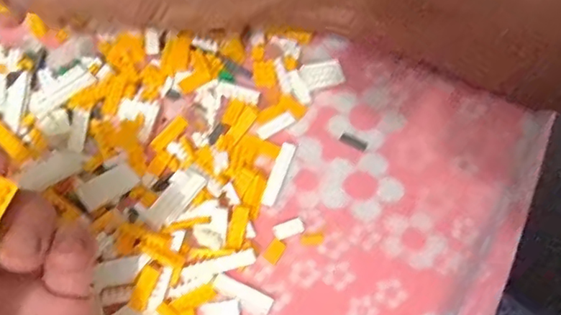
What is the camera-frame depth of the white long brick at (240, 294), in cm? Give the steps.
Opposite edges: (215, 277), (270, 310)
Real size across the view ≈ 3.3 cm
Size in the image = √((270 - 215)² + (310 - 277)²) = 64 px
Focal length ≈ 560 px
Distance from the camera = focal length × real size / size in the image = 560 × 3.3 / 64 = 28.9 cm
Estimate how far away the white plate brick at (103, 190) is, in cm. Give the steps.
Opposite edges: (80, 203), (135, 173)
Real size across the view ≈ 3.4 cm
Size in the image = √((135 - 80)² + (203 - 173)²) = 63 px
Distance from the camera = focal length × real size / size in the image = 560 × 3.4 / 63 = 30.2 cm
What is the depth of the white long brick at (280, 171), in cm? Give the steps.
Opposite edges: (290, 143), (266, 207)
Real size across the view ≈ 3.8 cm
Size in the image = √((290 - 266)² + (207 - 143)²) = 68 px
Distance from the camera = focal length × real size / size in the image = 560 × 3.8 / 68 = 31.3 cm
